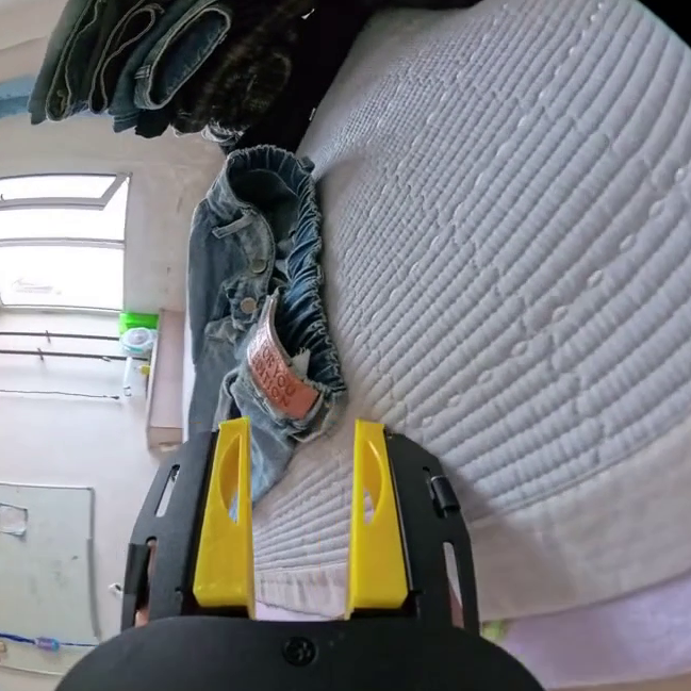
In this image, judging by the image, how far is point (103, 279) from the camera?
2.202 m

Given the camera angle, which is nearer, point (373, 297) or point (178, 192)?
point (373, 297)

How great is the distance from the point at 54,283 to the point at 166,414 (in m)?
1.816

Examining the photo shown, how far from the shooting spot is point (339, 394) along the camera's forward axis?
0.202m

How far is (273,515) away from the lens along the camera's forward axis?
0.277 metres

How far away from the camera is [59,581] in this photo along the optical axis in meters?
0.902

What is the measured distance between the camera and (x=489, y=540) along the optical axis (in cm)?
10.1

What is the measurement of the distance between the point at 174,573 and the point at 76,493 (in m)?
2.438

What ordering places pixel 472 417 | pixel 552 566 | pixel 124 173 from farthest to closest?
1. pixel 124 173
2. pixel 472 417
3. pixel 552 566

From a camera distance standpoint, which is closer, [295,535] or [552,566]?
[552,566]

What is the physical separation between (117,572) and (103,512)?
43.9 cm

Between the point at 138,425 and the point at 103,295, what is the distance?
1.391m

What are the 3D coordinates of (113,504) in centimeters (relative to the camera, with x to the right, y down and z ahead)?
(-162.3, 103.4, 147.1)

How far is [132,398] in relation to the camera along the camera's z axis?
2.051 metres

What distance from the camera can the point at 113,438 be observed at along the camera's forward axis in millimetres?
1775

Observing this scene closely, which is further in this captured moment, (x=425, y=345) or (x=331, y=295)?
(x=331, y=295)

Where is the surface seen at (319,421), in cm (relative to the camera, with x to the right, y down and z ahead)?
(-1.8, 5.4, 21.0)

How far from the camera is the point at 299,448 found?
0.824 feet

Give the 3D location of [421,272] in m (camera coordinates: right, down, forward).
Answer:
(0.041, -0.041, 0.164)

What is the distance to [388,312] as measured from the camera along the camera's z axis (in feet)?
0.590

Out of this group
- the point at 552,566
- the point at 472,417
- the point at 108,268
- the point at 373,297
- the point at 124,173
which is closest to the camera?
the point at 552,566

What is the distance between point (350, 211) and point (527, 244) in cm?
16.1
